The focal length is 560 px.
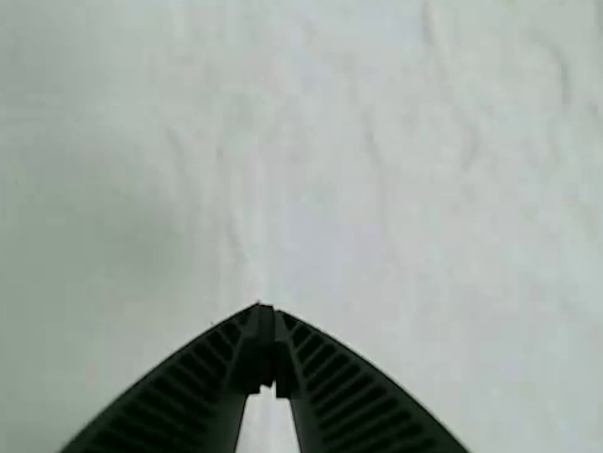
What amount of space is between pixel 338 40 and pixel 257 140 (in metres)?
0.04

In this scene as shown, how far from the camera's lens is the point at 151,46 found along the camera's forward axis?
20.7 centimetres

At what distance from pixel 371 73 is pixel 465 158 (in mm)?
43

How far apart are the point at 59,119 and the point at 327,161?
0.344 ft

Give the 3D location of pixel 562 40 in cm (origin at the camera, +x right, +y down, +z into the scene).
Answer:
(8.3, -5.9, 18.0)

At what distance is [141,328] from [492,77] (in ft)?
0.50

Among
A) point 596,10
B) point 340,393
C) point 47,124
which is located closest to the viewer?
point 340,393

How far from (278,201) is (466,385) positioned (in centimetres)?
9.0

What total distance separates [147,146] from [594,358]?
0.17m

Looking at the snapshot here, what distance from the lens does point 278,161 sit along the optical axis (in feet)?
0.65

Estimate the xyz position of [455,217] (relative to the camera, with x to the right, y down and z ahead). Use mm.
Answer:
(51, -3, 186)

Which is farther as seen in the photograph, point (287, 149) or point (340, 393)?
point (287, 149)

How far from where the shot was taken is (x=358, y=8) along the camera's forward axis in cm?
19.3

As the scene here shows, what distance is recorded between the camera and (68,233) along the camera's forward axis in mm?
214

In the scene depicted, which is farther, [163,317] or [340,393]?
[163,317]

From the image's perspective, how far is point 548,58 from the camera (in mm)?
181

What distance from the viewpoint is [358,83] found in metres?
0.19

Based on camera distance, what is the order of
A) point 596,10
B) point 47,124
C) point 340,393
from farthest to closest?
1. point 47,124
2. point 596,10
3. point 340,393

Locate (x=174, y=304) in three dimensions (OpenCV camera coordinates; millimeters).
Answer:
(-47, 29, 205)

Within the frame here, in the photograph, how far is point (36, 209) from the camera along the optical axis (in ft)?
0.71

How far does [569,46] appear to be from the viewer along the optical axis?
0.18 metres

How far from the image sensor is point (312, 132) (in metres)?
0.20

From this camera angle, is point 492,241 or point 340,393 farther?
point 492,241
